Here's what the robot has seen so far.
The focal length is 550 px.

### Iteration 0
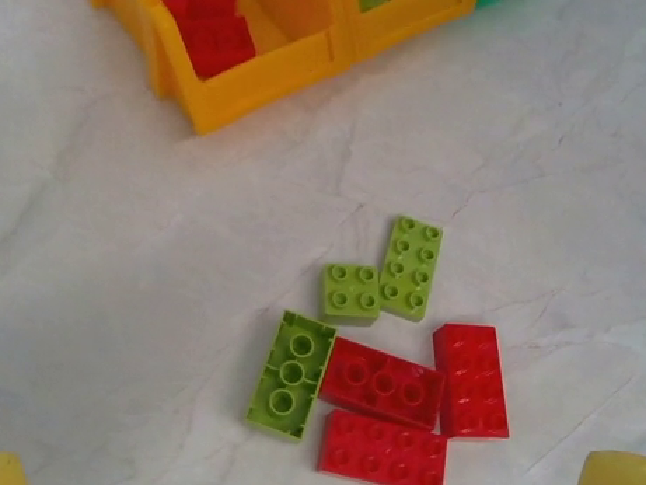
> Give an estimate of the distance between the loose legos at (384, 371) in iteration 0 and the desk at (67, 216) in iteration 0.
8.0 in

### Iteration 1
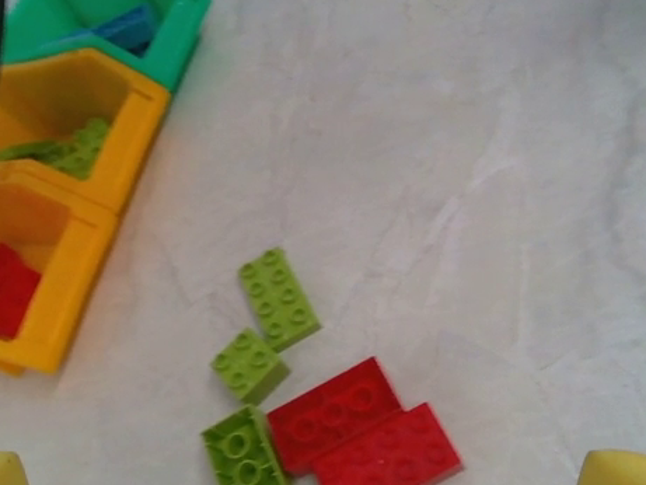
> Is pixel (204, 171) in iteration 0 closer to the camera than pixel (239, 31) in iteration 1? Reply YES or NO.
YES
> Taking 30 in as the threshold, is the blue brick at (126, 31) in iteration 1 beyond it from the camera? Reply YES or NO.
NO
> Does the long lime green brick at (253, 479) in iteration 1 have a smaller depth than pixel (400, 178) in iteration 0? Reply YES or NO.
YES
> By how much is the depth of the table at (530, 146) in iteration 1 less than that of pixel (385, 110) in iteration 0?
2.3 in
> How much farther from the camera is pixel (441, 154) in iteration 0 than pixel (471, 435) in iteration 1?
5.3 in
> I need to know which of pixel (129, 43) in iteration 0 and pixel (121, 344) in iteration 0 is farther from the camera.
Pixel (129, 43) in iteration 0
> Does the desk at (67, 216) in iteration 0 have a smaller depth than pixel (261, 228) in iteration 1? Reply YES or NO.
YES
